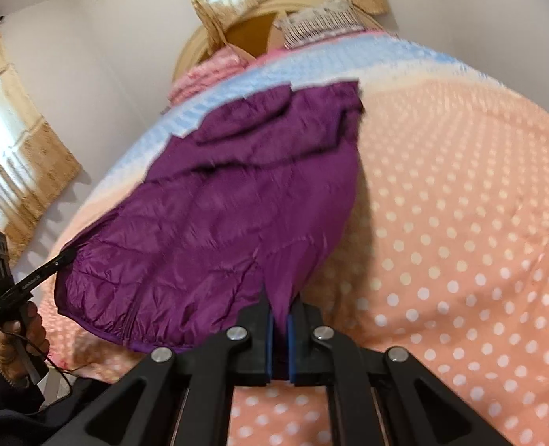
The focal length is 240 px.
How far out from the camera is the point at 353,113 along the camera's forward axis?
31.4 cm

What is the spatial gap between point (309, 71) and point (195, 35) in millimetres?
1493

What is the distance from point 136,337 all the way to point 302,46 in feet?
5.38

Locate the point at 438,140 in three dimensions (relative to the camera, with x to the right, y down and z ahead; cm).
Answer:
(19.6, -9.8, 22.9)

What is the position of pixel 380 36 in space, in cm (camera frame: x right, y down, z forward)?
(52.1, -92.4, 85.1)

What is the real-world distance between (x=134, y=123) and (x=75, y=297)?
2.54 metres

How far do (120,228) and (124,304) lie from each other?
0.15 m

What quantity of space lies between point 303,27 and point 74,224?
1.70 m

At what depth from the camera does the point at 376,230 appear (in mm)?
193

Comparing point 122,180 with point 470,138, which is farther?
point 122,180

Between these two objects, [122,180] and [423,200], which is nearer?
[423,200]

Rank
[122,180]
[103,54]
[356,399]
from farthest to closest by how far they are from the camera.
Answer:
[103,54] > [122,180] > [356,399]

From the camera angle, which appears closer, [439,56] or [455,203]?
[455,203]

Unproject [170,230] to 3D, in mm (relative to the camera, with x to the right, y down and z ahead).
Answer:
(-121, 9, 265)

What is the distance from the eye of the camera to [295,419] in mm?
125

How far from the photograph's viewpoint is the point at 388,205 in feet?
0.67

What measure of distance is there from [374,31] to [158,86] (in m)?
1.91

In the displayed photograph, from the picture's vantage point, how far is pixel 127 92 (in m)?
1.91

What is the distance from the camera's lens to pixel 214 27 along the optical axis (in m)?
1.38

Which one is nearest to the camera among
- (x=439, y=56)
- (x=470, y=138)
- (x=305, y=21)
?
(x=470, y=138)

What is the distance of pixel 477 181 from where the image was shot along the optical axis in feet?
0.56

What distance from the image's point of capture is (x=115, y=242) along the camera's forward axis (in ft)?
0.92

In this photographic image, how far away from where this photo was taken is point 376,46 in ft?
2.28
